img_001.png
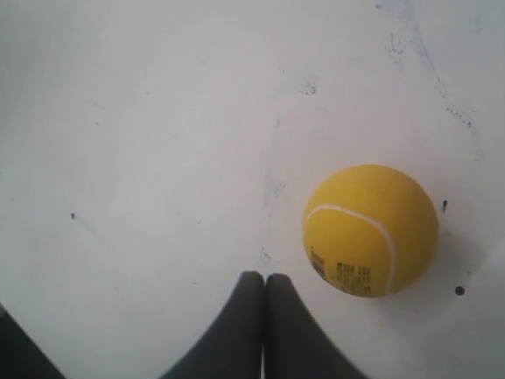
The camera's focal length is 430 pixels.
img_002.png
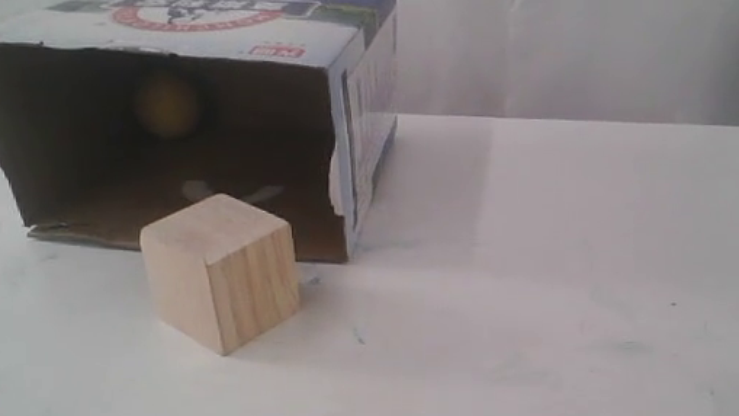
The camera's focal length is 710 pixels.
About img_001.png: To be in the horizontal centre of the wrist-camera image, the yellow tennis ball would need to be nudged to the left.
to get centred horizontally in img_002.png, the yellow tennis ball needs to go right.
